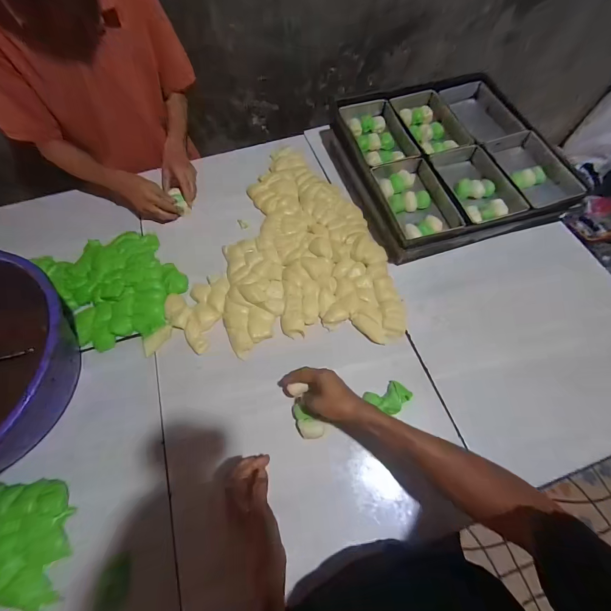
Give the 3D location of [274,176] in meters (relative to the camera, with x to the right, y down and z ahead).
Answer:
(-0.081, -0.340, 0.786)

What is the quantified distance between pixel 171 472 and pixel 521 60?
2013mm

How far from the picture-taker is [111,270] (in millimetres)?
678

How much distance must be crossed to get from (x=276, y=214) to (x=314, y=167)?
191mm

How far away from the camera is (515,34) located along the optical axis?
3.996 feet

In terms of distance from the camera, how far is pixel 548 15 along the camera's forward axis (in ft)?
3.881

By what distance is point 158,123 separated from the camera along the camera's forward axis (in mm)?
829

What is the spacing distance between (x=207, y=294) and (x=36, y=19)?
611mm

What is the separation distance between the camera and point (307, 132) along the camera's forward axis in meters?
0.901

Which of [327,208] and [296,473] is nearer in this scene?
[296,473]

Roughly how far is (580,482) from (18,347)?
1981mm

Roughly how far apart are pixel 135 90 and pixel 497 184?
91.7 cm

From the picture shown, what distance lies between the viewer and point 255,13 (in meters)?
0.912

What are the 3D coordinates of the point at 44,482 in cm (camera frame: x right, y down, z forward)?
(-42.3, 28.7, 48.4)

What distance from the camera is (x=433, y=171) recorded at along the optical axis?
0.699 meters

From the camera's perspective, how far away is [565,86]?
1491 mm

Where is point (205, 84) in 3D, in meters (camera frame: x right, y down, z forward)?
(-0.340, -0.749, 1.013)

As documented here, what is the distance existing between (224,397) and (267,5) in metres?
1.138

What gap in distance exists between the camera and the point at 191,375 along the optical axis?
57.3cm

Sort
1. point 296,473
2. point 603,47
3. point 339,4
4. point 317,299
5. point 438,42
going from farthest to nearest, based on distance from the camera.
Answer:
point 603,47
point 438,42
point 339,4
point 317,299
point 296,473

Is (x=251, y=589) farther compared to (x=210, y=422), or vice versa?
(x=210, y=422)

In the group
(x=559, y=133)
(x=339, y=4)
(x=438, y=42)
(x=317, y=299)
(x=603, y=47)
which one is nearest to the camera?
(x=317, y=299)

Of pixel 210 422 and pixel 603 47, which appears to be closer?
pixel 210 422
